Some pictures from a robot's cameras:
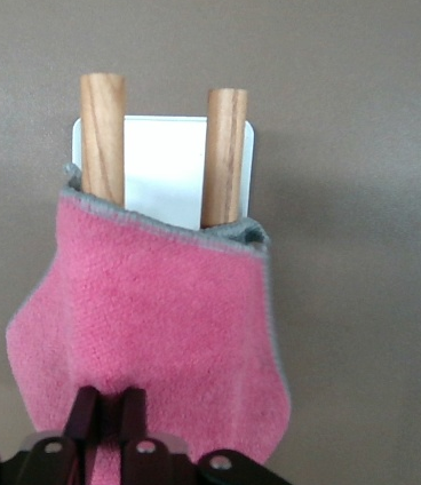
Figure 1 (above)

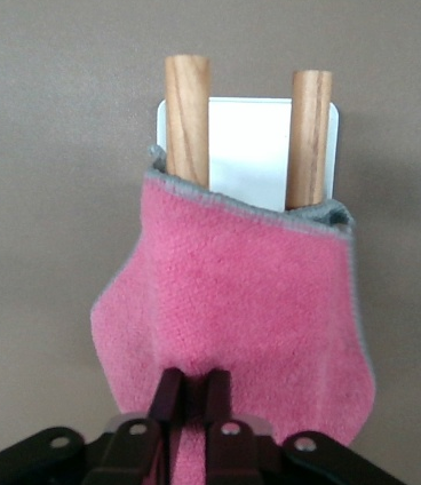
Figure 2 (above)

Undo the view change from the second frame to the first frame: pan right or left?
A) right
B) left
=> B) left
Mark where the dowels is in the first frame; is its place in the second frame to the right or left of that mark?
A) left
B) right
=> B) right
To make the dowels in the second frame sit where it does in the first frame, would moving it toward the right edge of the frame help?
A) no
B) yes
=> A) no
